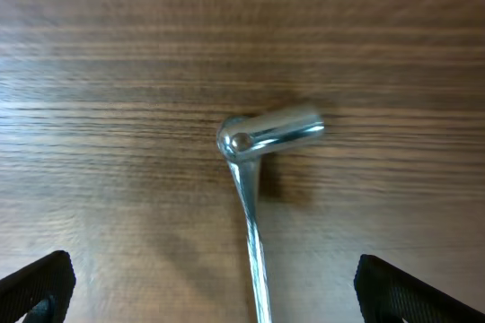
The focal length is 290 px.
Centering the claw on the shiny metal L-shaped wrench means moving it 2 centimetres to the right and 4 centimetres up.
Along where the gripper points, the separation between its tips and the shiny metal L-shaped wrench is 3 centimetres.
